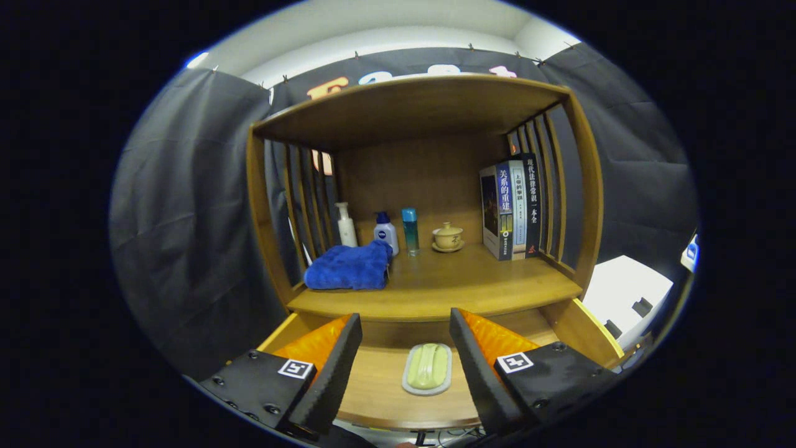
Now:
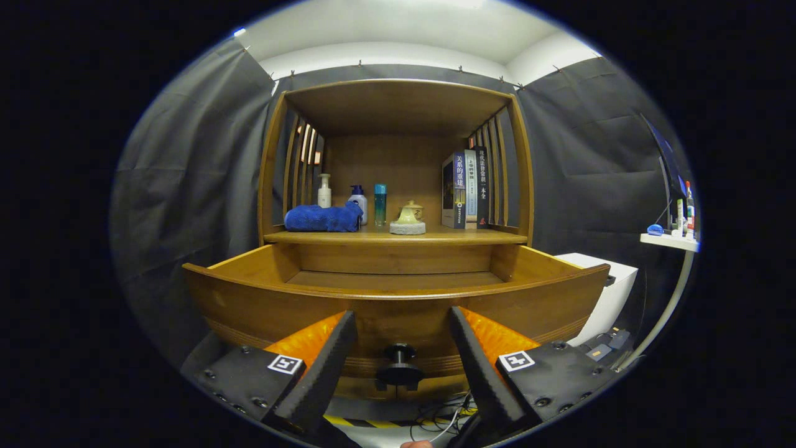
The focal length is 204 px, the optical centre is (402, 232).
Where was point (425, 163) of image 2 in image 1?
[458, 171]
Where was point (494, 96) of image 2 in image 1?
[542, 89]
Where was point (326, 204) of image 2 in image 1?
[350, 240]
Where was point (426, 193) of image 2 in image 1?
[464, 209]
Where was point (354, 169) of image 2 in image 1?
[374, 189]
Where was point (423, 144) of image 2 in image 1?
[452, 147]
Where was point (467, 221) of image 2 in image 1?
[515, 252]
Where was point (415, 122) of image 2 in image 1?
[438, 125]
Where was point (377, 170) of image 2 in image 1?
[402, 186]
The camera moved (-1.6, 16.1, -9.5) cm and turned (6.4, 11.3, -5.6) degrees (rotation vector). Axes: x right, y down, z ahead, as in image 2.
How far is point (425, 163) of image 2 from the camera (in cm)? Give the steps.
Same point in image 1: (458, 171)
Lens distortion: too large to triangulate
Depth: about 71.2 cm
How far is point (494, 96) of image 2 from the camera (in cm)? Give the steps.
Same point in image 1: (542, 89)
Lens distortion: too large to triangulate
Depth: about 35.5 cm
